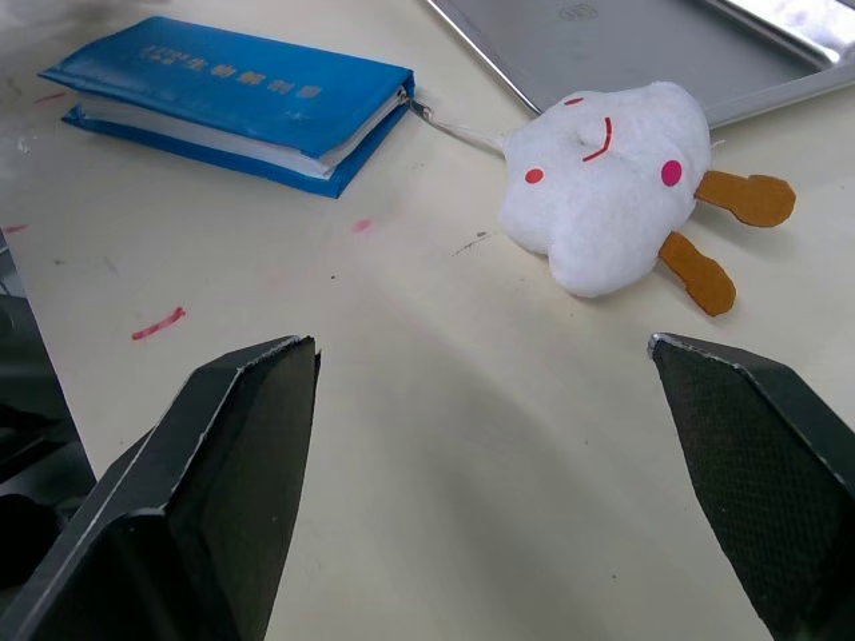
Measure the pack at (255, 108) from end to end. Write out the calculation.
Physical size: about 17.9 cm
Endpoints: (52, 65), (385, 136)
Size in pixels = sqrt((385 - 52)^2 + (136 - 65)^2) = 340 px
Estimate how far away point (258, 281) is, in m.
0.211
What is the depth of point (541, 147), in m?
0.189
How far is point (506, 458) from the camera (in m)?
0.163
